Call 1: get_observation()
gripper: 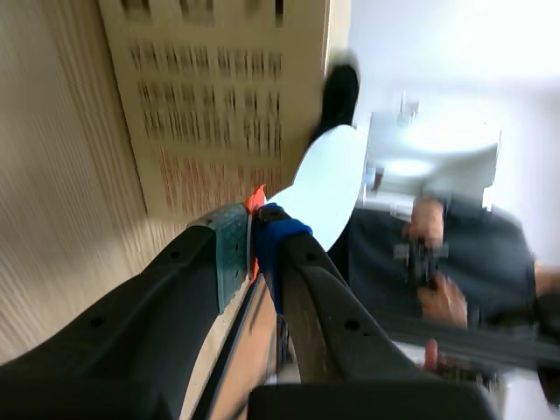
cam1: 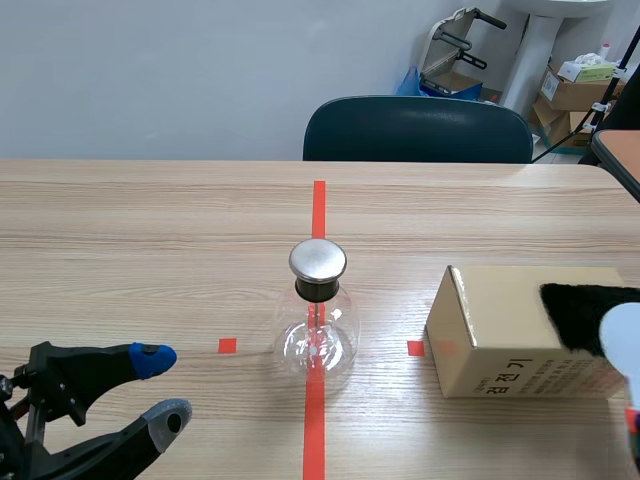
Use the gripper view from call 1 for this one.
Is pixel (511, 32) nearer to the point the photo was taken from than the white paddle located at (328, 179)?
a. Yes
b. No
b.
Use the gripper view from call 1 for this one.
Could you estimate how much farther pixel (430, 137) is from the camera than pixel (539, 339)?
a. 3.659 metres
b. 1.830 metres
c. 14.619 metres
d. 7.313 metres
b.
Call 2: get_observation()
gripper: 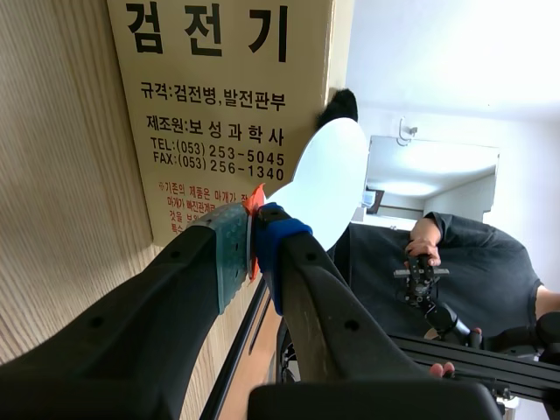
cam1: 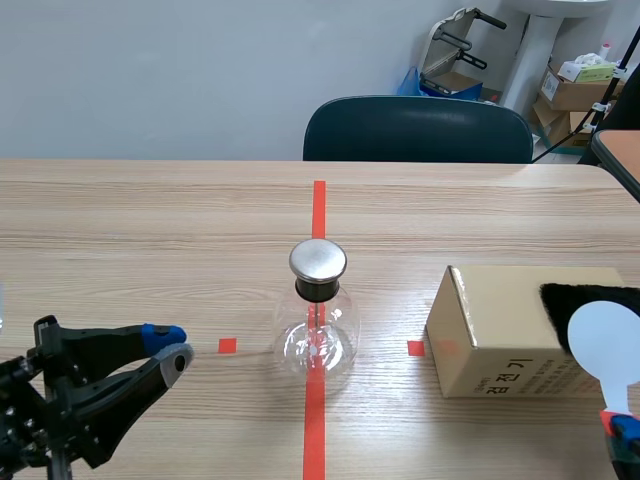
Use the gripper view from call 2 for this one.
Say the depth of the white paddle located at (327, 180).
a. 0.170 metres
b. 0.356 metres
a.
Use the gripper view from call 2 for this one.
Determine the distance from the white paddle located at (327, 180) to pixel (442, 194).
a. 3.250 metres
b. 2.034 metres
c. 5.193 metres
a.
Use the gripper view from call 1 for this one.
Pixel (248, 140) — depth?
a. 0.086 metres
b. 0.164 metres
b.
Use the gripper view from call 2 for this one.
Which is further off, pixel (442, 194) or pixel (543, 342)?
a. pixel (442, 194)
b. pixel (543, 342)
a.
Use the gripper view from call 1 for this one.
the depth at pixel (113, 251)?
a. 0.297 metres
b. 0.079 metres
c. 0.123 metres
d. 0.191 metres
d.
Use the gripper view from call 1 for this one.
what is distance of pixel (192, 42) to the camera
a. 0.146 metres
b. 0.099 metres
a.
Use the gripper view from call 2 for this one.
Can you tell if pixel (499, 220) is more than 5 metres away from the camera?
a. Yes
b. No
b.
